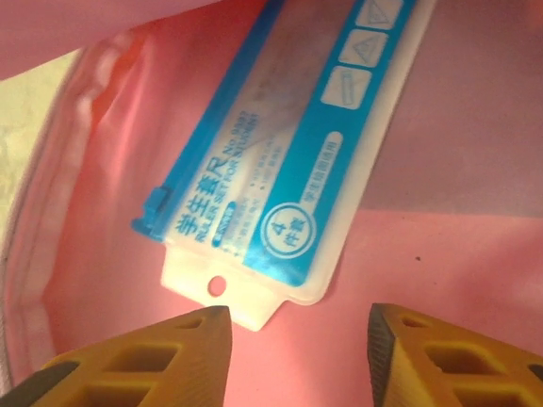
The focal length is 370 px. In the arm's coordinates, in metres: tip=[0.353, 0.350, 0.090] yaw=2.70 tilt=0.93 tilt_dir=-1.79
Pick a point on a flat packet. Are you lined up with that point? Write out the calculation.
Flat packet: pixel (284, 153)
Where the gripper would land if lowered vertically: (336, 332)
Offset right in the picture ≈ -0.017 m
Offset up in the picture ≈ 0.069 m
Picture right, in the arm's axes = (cos(yaw), sin(yaw)) = (cos(2.70), sin(2.70)) = (-0.904, 0.427)
Picture up, in the arm's axes = (-sin(yaw), cos(yaw)) = (-0.427, -0.904)
Move = offset right * picture right + offset up * picture up = -0.017 * (-0.904, 0.427) + 0.069 * (-0.427, -0.904) = (-0.014, -0.070) m
New position = tip + move = (0.353, 0.350) + (-0.014, -0.070) = (0.339, 0.280) m
Distance to move = sqrt((-0.014)^2 + (-0.070)^2) = 0.071 m
Lined up (within 0.02 m)? 0.071 >= 0.02, so no
